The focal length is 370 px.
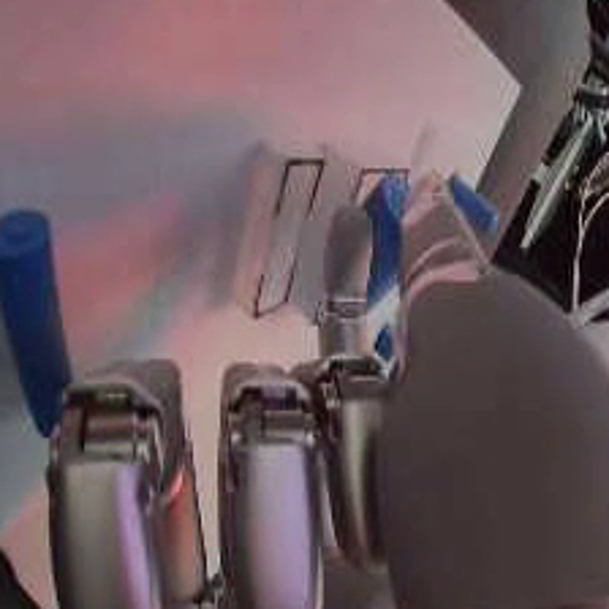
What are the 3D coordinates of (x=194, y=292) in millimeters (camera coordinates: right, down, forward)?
(-39, -4, 130)

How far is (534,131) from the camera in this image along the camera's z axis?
0.392 meters

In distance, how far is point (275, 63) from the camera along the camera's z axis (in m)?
0.105

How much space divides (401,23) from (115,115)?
11.0cm

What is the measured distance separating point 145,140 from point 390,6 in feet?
0.316

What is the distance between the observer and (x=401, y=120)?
6.61 inches

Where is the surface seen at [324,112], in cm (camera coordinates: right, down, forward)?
(0.6, -5.7, 13.1)

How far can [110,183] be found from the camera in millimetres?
89

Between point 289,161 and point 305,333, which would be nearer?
point 289,161

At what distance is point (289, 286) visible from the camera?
15.4 centimetres

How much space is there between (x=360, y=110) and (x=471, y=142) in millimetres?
150

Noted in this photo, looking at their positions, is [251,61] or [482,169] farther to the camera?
[482,169]

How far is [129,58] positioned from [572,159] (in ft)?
5.776

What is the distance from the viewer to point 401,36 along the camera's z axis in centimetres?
13.4

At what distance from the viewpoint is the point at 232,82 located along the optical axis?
99 millimetres

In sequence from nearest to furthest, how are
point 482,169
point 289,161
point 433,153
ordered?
point 289,161
point 433,153
point 482,169

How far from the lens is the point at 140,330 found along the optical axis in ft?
0.392

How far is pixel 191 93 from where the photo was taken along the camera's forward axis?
92 millimetres

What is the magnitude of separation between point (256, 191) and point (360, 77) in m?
0.054

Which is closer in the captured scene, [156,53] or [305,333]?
[156,53]

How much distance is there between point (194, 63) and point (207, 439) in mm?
145

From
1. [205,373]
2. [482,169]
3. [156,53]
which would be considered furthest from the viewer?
[482,169]

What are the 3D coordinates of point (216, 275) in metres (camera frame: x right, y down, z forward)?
(-0.033, -0.008, 0.135)
